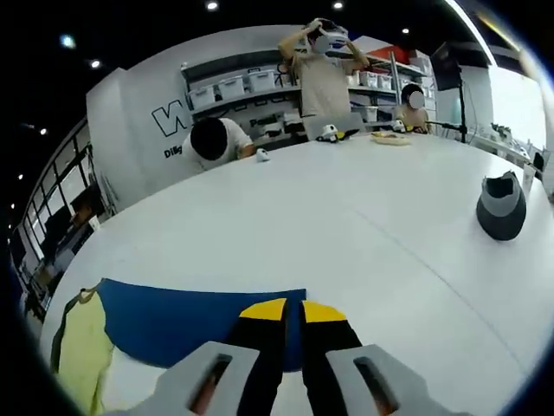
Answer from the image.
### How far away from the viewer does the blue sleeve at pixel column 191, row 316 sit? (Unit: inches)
About 6.6 inches.

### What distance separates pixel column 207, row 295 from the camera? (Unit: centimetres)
Close to 19.4 centimetres.

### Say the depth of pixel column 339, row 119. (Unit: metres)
0.949 metres, roughly.

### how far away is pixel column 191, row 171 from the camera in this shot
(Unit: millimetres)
Somewhere near 2329 millimetres.

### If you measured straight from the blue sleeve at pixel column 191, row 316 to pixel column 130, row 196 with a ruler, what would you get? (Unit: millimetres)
It's about 2812 millimetres.

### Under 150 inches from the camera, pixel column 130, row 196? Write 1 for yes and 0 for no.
1

